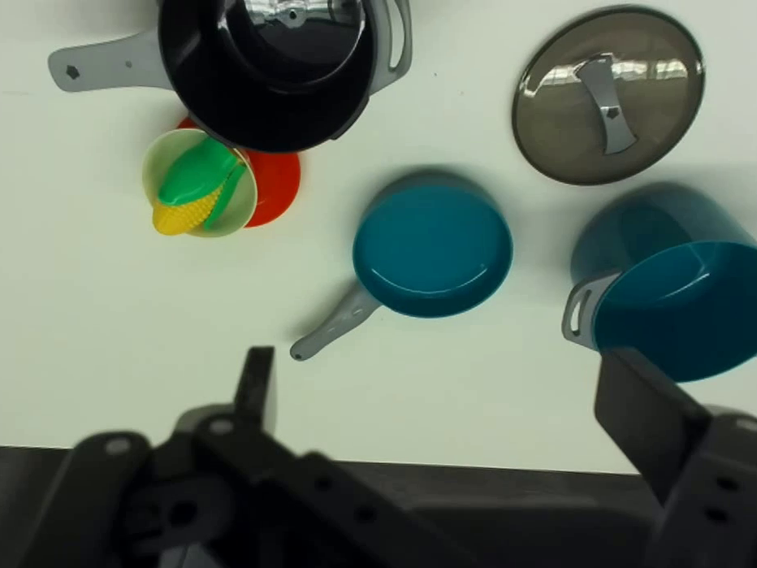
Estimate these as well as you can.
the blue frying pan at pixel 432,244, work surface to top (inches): 0.9
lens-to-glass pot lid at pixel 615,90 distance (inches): 14.5
